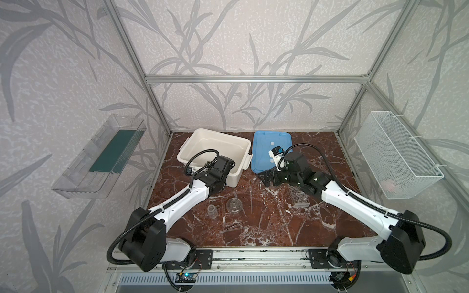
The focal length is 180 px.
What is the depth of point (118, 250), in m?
0.783
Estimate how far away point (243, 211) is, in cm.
88.3
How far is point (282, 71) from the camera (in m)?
0.967
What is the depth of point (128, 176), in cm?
86.7
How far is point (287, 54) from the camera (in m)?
0.895
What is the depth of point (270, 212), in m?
0.882
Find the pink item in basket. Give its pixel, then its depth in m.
(389, 185), 0.739 m
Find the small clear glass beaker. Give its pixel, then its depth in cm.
(212, 211), 81.2 cm
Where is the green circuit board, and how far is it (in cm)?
(179, 276), 71.1 cm
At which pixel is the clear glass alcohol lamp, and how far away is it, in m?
(234, 205), 0.847 m
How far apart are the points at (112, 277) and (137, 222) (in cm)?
52.1
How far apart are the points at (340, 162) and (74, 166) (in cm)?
123.5
